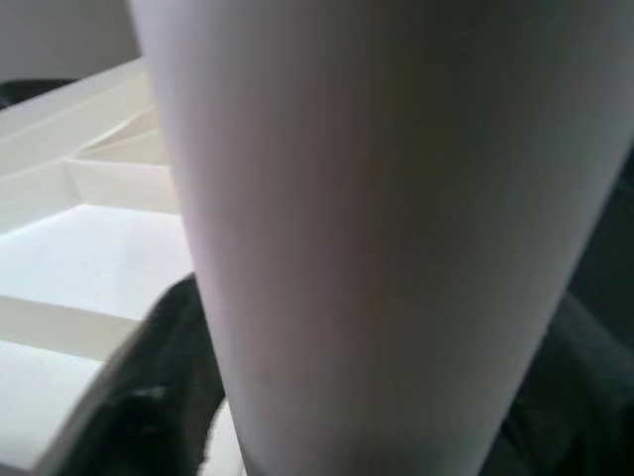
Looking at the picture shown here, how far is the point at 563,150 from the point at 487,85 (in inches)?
0.51

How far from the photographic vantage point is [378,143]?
4.4 centimetres

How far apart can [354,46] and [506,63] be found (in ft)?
0.050

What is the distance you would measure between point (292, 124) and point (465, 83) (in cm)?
1.9

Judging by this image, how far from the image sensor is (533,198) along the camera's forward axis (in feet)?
0.157

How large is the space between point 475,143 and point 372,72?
1.3 cm

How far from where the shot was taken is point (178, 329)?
0.203ft

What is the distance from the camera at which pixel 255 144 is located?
47mm

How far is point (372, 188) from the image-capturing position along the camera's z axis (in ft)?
0.152

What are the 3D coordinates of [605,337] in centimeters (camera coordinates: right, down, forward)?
(4.4, 1.6, 6.1)

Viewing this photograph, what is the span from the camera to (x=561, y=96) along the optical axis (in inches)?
1.66

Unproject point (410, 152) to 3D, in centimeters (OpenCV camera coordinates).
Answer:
(1.0, -0.9, 4.4)

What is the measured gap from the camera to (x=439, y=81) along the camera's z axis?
0.041 metres

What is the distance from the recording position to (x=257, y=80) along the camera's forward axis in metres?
0.044

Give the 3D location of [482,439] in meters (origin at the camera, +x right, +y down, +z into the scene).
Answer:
(0.026, 0.032, 0.062)

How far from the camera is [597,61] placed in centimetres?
4.1

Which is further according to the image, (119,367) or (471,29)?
(119,367)

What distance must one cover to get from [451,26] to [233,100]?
0.024m
